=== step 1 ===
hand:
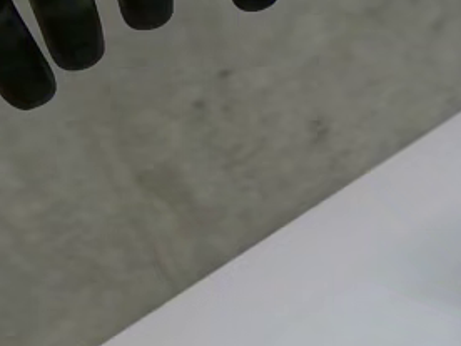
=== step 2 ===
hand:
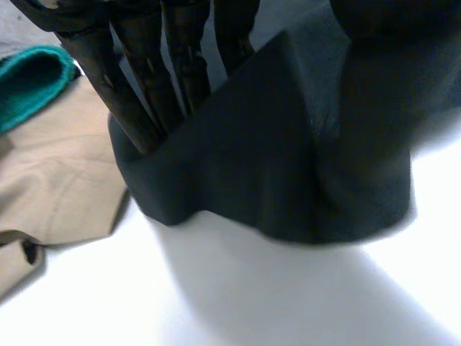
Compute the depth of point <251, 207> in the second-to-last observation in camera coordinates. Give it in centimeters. 68.4
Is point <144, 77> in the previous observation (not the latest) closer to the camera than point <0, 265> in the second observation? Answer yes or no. no
